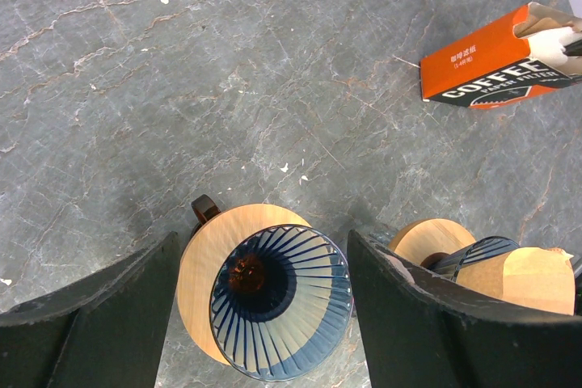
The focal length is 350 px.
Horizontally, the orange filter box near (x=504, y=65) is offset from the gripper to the right.
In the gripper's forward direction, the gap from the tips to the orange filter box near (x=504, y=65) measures 24.2 cm.
